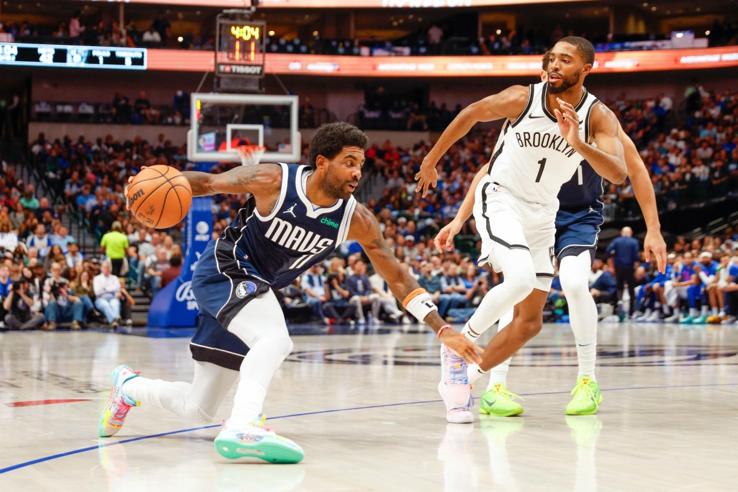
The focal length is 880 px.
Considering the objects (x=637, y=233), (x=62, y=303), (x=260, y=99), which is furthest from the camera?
(x=637, y=233)

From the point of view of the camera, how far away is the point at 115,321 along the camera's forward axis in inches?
564

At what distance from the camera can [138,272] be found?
1622cm

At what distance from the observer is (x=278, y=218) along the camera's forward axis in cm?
431

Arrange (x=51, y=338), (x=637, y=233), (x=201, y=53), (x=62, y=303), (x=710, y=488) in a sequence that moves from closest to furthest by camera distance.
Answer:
(x=710, y=488), (x=51, y=338), (x=62, y=303), (x=637, y=233), (x=201, y=53)

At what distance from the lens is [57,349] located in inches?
397

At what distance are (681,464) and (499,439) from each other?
0.94 metres

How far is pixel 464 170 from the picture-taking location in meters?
26.9

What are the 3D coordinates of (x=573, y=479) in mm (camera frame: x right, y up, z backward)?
(807, -925, -3474)

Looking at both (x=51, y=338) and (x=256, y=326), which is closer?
(x=256, y=326)

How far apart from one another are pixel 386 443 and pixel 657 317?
1414 cm

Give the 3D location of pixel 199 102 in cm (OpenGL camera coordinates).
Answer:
(-319, 270, -1652)

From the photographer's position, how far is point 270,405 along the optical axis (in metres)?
5.62

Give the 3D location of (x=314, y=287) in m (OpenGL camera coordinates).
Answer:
(-1.00, -0.76, -16.14)

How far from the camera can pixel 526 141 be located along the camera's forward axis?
17.4ft

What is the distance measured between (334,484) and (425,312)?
1303 mm

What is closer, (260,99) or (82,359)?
(82,359)

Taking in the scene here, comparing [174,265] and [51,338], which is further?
[174,265]

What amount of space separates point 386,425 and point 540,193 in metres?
1.68

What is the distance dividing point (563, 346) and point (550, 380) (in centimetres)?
365

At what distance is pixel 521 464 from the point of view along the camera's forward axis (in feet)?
12.4

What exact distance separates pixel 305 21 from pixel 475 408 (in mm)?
28956

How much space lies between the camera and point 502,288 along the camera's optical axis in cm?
500
